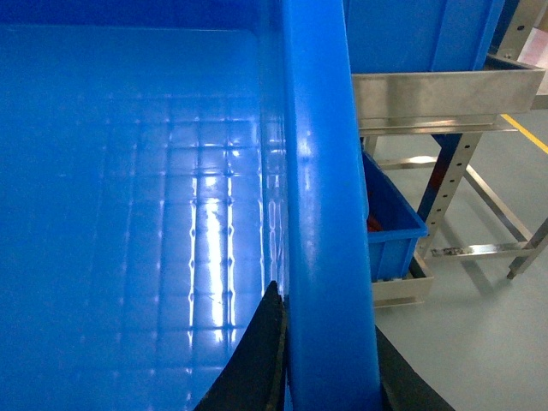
**Question:** What is the distance between the camera and point (319,243)?
**Answer:** Looks like 2.8 inches.

**Question:** Is the steel rack at (444,94) less than 10 inches from the camera? (Y/N)
**Answer:** N

**Question:** Where along the depth axis is point (182,264), counting from the camera?
**Answer:** Close to 8.7 inches.

**Question:** Estimate the distance between the camera and point (151,279).
**Answer:** Depth: 8.6 inches.

